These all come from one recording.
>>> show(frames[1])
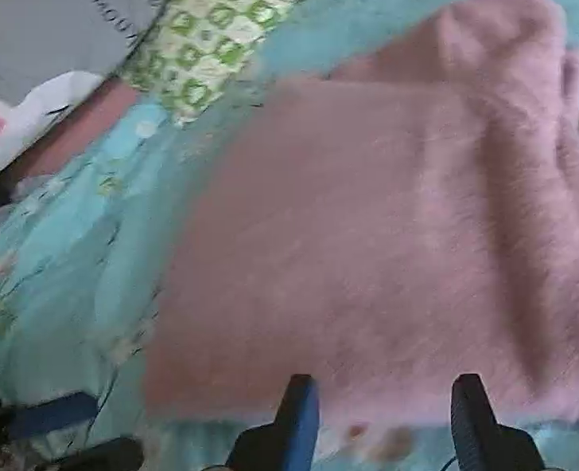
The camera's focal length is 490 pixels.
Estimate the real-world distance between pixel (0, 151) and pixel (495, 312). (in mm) about 582 mm
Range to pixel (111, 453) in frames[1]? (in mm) about 194 mm
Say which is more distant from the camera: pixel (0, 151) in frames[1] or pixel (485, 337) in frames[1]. pixel (0, 151) in frames[1]
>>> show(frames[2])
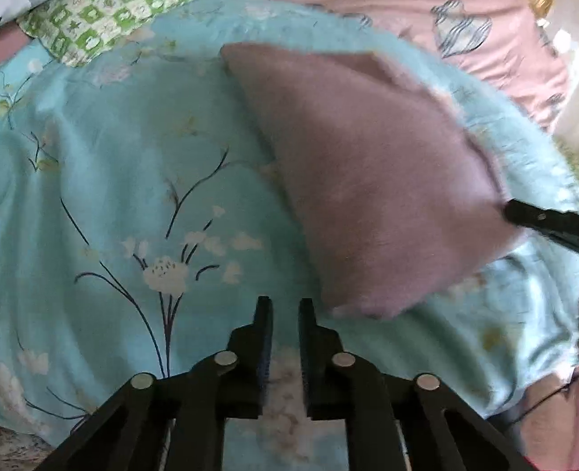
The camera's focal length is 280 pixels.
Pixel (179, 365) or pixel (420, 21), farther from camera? pixel (420, 21)
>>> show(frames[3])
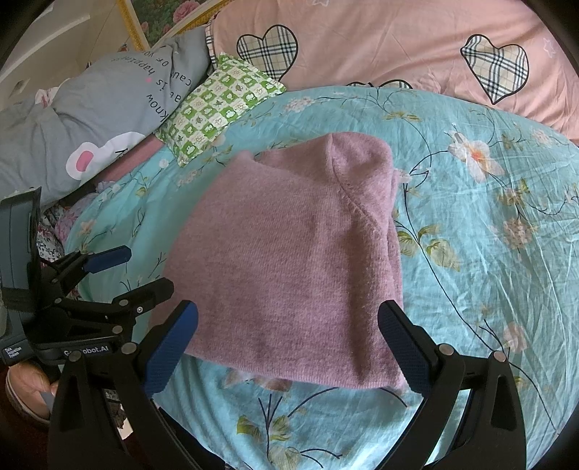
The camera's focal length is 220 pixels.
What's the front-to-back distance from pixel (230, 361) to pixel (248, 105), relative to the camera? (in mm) about 378 mm
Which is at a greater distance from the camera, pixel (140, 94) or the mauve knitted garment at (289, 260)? pixel (140, 94)
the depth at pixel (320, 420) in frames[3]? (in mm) about 134 mm
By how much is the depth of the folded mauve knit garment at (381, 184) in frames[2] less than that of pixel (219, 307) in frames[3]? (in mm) 27 mm
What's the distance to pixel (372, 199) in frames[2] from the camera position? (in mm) about 137 mm
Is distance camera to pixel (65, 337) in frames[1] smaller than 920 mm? yep
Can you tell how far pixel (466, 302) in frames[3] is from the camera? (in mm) about 162 mm
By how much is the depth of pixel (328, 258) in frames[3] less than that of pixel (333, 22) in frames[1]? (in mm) 389 mm
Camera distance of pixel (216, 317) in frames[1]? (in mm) about 239 mm
